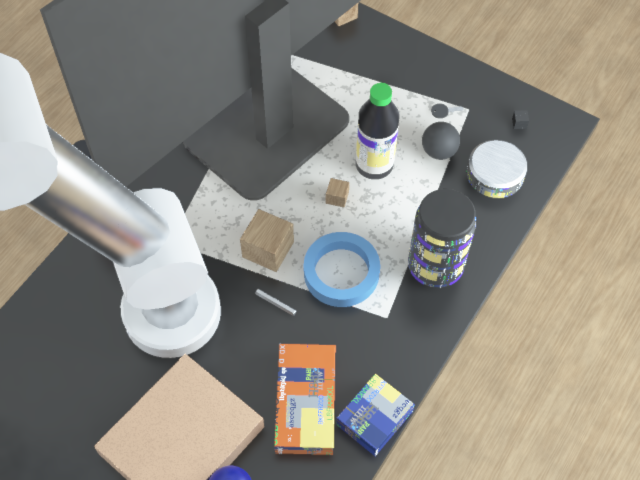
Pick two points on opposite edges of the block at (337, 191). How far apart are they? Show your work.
True span ≈ 3.8 cm
Endpoints: (334, 205), (340, 180)
Apparent span = sqrt((340 - 334)^2 + (205 - 180)^2) = 26 px
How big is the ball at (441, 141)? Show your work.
True span ≈ 5.4 cm
Endpoints: (441, 122), (441, 159)
Apparent span = 159 - 122 = 37 px
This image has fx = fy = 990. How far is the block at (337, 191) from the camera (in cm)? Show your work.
Depth = focal length * true span / apparent span = 990 * 3.8 / 26 = 144.7 cm
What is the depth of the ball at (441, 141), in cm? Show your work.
Depth = focal length * true span / apparent span = 990 * 5.4 / 37 = 144.5 cm
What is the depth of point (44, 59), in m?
2.58
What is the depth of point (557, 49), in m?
2.60
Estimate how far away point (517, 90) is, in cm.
155.7
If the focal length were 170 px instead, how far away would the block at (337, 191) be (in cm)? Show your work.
Depth = focal length * true span / apparent span = 170 * 3.8 / 26 = 24.8 cm
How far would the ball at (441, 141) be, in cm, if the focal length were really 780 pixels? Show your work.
Depth = focal length * true span / apparent span = 780 * 5.4 / 37 = 113.8 cm
